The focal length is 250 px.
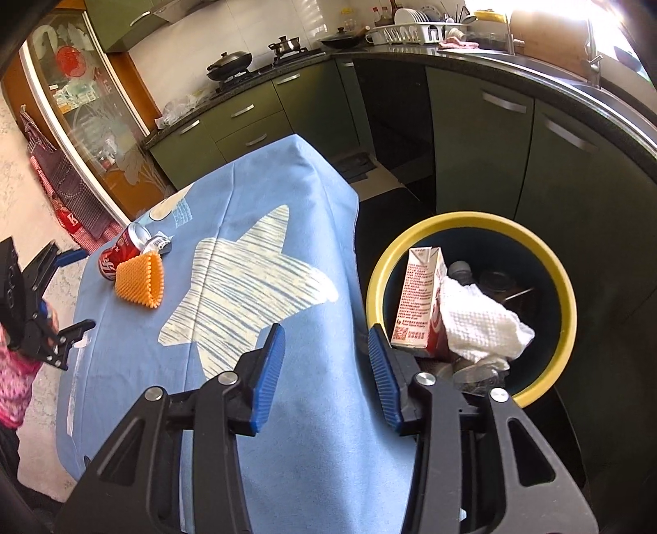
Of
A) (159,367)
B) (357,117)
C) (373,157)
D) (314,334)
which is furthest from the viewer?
(373,157)

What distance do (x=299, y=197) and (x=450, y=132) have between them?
2.060 feet

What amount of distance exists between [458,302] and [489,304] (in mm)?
33

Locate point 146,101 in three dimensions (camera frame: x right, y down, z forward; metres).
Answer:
(-1.349, -1.266, 1.213)

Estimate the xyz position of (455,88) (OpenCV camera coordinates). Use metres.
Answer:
(0.352, -0.490, 0.483)

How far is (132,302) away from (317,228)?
0.990 feet

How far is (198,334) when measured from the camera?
0.225 metres

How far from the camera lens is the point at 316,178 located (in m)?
0.335

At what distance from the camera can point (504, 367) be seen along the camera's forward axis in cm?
18.4

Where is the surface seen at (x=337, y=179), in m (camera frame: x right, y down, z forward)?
(0.020, -0.153, 0.411)

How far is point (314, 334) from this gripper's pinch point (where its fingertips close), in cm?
6.6

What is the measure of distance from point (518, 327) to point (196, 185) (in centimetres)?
52.2

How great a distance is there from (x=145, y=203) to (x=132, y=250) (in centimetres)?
108.4

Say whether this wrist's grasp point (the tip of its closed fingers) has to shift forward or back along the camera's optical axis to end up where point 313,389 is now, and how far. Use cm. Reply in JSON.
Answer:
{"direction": "forward", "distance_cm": 3.7}

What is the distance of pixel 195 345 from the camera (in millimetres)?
218

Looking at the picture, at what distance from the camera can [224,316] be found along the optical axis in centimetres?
22.9

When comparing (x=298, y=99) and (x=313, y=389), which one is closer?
(x=313, y=389)

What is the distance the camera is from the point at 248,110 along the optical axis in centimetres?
123.8

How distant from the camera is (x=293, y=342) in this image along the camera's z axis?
19.3cm

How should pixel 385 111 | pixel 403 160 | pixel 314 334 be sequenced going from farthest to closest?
pixel 403 160 > pixel 385 111 > pixel 314 334

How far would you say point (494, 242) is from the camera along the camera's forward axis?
0.267 metres

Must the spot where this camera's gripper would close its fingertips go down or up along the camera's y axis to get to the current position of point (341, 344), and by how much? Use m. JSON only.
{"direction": "down", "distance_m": 0.022}

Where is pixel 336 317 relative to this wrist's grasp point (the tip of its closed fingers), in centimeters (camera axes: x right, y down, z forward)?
(0.7, 0.3, 7.8)

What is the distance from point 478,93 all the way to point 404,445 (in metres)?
0.708

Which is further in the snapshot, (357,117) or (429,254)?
(357,117)

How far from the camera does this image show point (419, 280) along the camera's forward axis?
0.841 feet

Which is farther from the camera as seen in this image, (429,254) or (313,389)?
(429,254)
